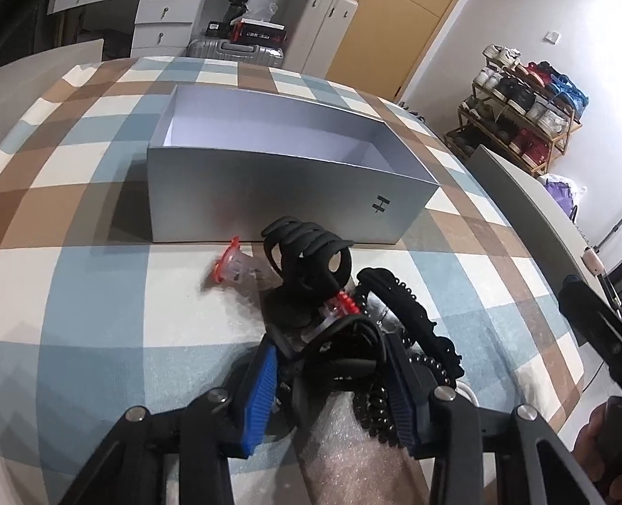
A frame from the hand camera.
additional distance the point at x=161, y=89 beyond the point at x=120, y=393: 19.9 cm
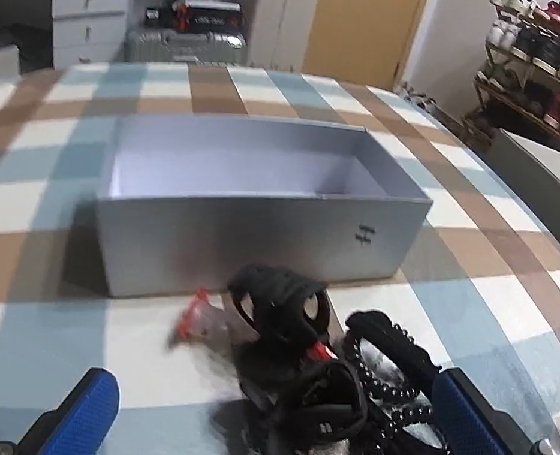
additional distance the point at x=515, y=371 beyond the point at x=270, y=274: 3.5 cm
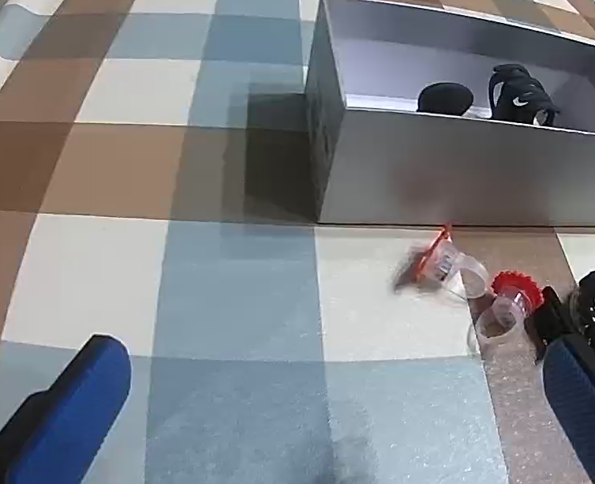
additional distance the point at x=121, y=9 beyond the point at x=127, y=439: 16.2 cm
